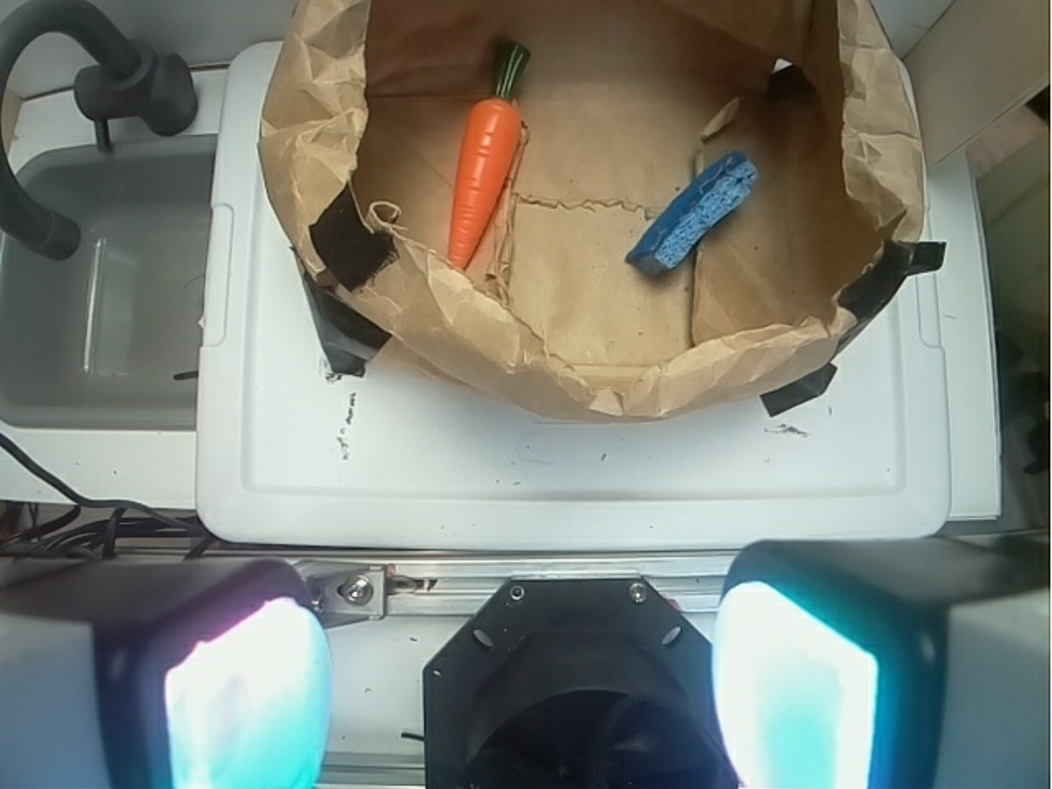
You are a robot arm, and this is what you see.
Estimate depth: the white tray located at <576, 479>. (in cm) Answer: About 29 cm.
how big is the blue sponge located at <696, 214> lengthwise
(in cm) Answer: About 7 cm.
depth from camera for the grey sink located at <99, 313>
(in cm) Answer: About 32 cm.
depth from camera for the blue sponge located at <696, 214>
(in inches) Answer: About 11 in.
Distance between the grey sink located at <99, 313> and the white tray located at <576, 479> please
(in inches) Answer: About 12 in.
